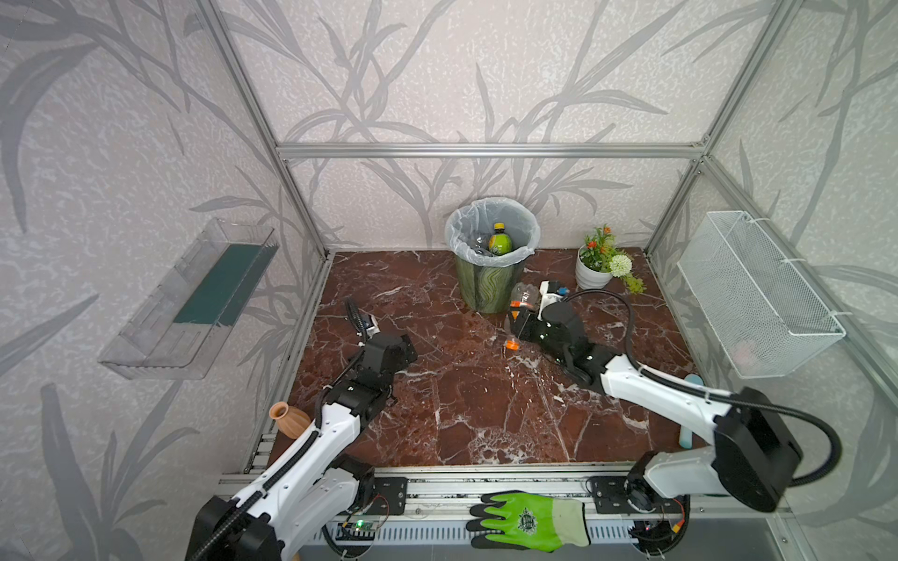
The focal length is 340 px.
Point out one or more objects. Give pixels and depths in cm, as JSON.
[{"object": "green and black work glove", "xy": [519, 520], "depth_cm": 70.8}]
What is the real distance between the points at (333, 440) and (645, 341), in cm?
86.9
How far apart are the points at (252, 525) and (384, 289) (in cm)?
76.7
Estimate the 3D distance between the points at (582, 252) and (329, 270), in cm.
83.7
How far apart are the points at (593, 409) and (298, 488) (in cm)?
68.7
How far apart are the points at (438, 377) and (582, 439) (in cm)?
39.0
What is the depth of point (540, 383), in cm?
92.2
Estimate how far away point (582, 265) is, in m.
1.042
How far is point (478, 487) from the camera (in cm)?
76.8
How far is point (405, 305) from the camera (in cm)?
108.6
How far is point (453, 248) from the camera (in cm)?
87.6
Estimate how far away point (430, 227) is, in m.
1.198
